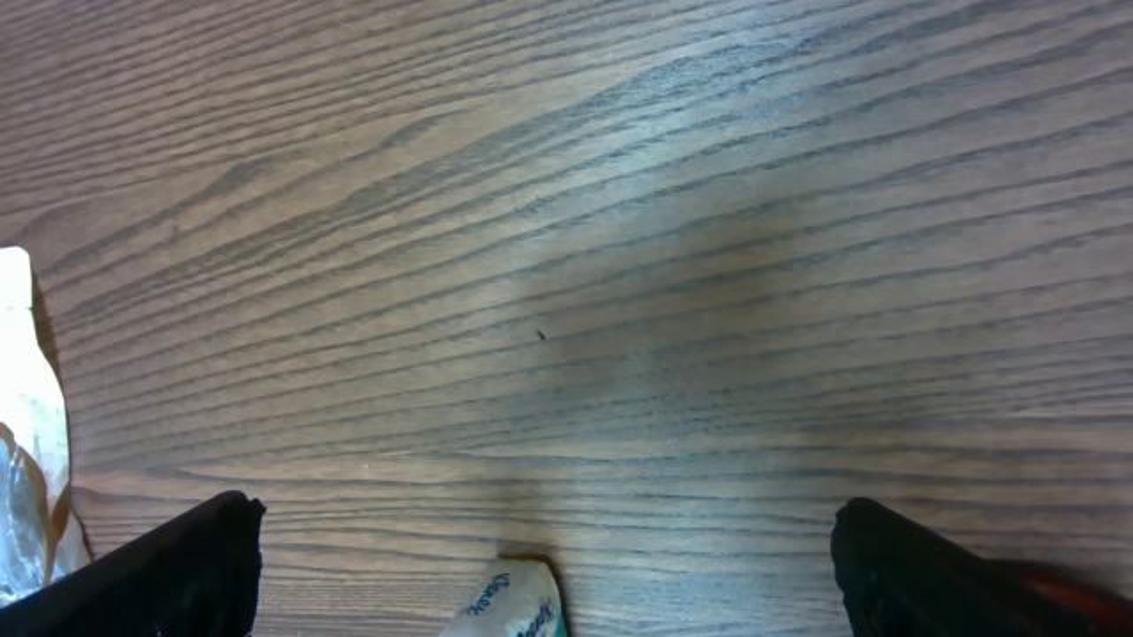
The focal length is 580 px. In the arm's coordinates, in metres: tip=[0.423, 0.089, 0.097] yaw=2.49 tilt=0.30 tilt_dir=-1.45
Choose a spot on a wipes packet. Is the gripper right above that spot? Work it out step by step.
Wipes packet: pixel (514, 609)
Where the gripper would land: (629, 356)
Gap right in the picture ~ -0.033 m
Gap up in the picture ~ -0.083 m
Picture right, in the arm's axes = (cos(yaw), sin(yaw)) = (cos(2.49), sin(2.49)) = (-0.795, 0.606)
Picture up, in the arm's axes = (-sin(yaw), cos(yaw)) = (-0.606, -0.795)
Move = gap right * picture right + gap up * picture up = -0.033 * (-0.795, 0.606) + (-0.083) * (-0.606, -0.795) = (0.077, 0.046) m
Goal = tip + move = (0.423, 0.089) + (0.077, 0.046) = (0.500, 0.135) m
Distance to move = sqrt(0.077**2 + 0.046**2) = 0.090 m
Lined up (within 0.02 m)? 0.090 >= 0.02, so no
